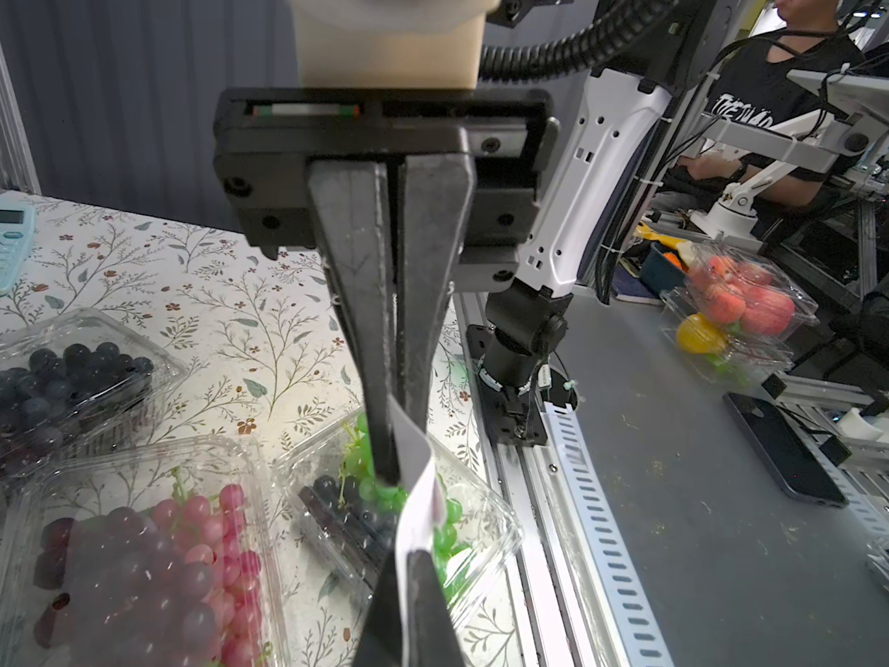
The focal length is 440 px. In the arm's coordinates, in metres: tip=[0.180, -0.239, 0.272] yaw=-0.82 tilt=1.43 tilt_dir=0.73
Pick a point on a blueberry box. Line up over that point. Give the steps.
Blueberry box: at (29, 394)
Where the gripper would land: (404, 571)
Offset right in the picture: about -0.267 m
Offset up in the picture: about 0.202 m
Picture right, in the arm's axes = (cos(yaw), sin(yaw)) = (cos(-0.82), sin(-0.82)) = (0.682, -0.731)
Picture up, in the arm's axes = (-sin(yaw), cos(yaw)) = (0.731, 0.682)
Move = offset right * picture right + offset up * picture up = -0.267 * (0.682, -0.731) + 0.202 * (0.731, 0.682) = (-0.034, 0.333) m
Target = tip + move = (0.180, -0.239) + (-0.034, 0.333) = (0.146, 0.094) m
Distance to move = sqrt((-0.034)^2 + 0.333^2) = 0.335 m
Lined up before the move (within 0.02 m)? 0.335 >= 0.02, so no
